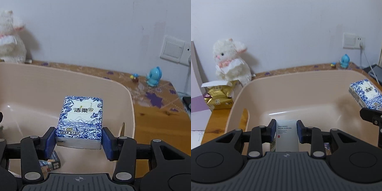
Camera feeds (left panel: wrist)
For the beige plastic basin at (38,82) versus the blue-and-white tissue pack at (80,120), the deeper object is the beige plastic basin.
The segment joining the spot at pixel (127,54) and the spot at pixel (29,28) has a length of 0.369 m.
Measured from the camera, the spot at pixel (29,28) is 0.494 m away.
